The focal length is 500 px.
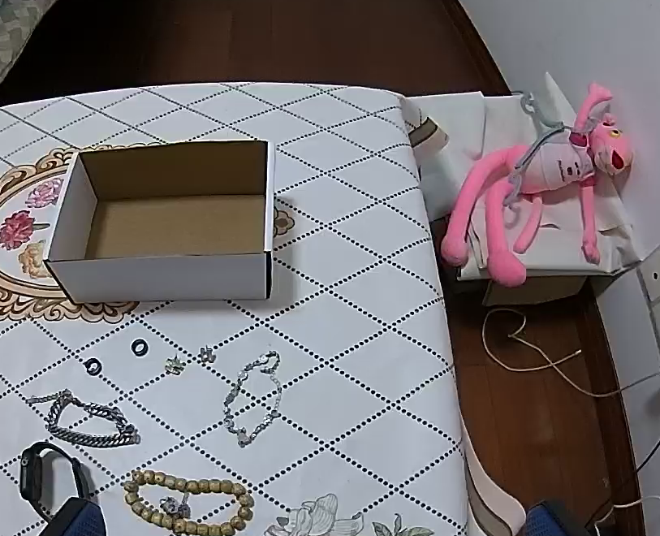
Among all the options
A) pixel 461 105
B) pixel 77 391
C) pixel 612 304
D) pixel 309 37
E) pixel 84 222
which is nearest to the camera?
pixel 77 391

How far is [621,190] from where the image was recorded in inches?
31.95

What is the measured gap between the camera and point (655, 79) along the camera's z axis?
67.9 cm

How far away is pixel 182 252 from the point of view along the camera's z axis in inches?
17.15

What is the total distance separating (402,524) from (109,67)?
1399mm

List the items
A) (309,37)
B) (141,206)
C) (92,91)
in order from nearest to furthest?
1. (141,206)
2. (92,91)
3. (309,37)

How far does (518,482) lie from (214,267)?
0.694 m

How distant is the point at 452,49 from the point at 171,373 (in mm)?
1439

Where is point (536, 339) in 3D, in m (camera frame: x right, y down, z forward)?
(0.410, 0.129, 0.930)

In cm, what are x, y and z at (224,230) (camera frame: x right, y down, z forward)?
(-9.6, -3.6, 45.2)

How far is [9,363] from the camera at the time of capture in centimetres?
36.5

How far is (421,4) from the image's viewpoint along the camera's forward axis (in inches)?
63.43

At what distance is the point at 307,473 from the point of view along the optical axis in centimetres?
34.8

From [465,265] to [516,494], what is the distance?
0.409 m

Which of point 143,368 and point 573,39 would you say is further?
point 573,39

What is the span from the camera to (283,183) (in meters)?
0.493

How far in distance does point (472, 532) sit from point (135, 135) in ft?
1.698

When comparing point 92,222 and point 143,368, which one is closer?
point 143,368

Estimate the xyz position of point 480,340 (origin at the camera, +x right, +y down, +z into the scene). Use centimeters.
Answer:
(28.6, 13.1, 91.5)

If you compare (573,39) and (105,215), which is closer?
(105,215)

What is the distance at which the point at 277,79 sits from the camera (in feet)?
4.193

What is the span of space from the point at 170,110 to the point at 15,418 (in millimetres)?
369

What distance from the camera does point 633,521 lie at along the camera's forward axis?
69.8cm
